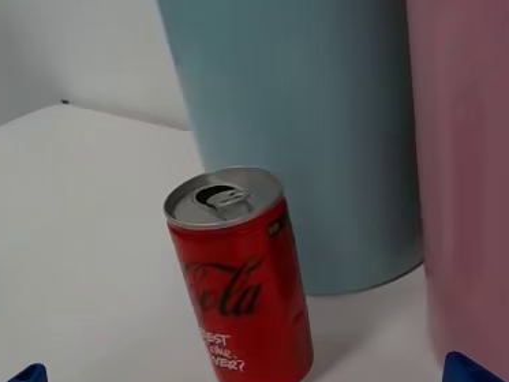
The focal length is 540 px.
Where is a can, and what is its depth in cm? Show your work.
Location: (239, 281)
Opposite edges: (190, 297), (299, 269)
Size in the image = √((299 − 190)² + (297 − 269)²) = 113 px
Real size ≈ 4.9 cm
Depth = focal length × real size ÷ size in the image = 540 × 4.9 ÷ 113 = 23.4 cm
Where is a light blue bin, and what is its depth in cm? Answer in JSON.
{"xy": [289, 55], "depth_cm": 24.5}
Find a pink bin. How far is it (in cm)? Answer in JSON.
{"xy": [502, 82], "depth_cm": 15.7}
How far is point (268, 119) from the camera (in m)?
0.266
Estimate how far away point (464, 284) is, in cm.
21.3
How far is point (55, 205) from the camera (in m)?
0.512
